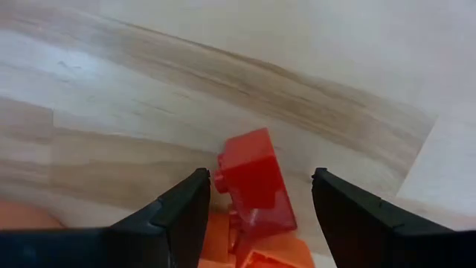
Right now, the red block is two centimetres from the gripper tips.
